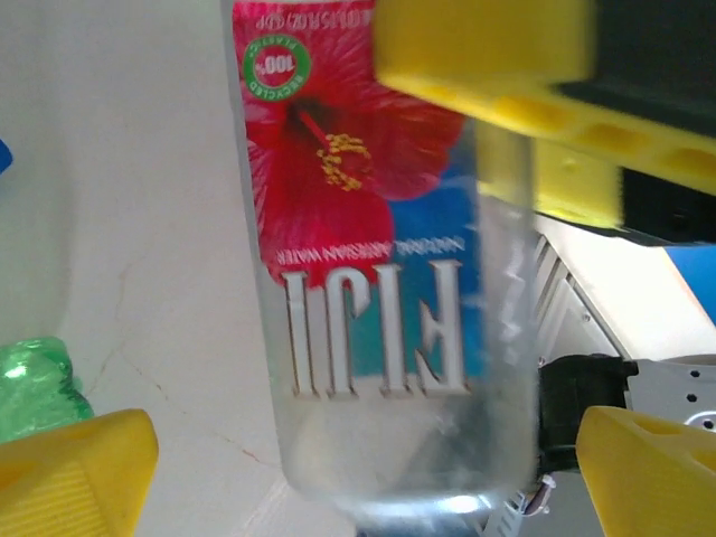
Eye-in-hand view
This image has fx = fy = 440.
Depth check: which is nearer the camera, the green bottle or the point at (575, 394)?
The green bottle.
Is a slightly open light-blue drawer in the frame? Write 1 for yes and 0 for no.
0
